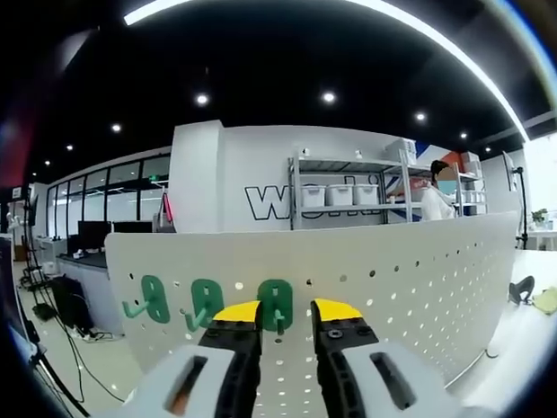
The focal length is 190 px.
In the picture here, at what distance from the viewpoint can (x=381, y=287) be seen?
0.13 meters

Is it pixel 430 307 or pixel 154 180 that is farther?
pixel 154 180

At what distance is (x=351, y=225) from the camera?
262.5cm

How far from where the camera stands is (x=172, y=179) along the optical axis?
225.5 cm

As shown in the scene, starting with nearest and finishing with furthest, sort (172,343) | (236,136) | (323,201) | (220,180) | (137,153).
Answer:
(172,343) → (323,201) → (220,180) → (236,136) → (137,153)

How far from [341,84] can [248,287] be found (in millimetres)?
2884

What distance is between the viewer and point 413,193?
2605 mm

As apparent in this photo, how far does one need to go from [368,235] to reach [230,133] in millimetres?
2880

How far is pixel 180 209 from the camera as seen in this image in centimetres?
222.9

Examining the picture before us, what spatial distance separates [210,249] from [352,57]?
2.63 meters

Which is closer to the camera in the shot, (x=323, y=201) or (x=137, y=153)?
(x=323, y=201)

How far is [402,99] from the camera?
2.17 meters

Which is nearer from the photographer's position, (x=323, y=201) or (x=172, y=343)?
(x=172, y=343)

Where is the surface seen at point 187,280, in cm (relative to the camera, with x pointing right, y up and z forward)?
(-7.0, -5.4, 12.6)

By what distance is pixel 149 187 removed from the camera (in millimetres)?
2954

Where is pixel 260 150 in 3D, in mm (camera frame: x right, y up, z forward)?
(-268, 842, 2645)

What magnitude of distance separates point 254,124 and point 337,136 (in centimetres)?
129.3

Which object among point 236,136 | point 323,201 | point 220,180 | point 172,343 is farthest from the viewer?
point 236,136

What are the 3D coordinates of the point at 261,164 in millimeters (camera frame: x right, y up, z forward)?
(-236, 622, 2629)

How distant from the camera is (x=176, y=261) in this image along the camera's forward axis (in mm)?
126

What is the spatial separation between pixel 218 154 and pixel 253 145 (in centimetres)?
54.6

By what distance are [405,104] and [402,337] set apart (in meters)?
3.43

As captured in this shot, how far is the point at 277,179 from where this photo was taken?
2624 millimetres
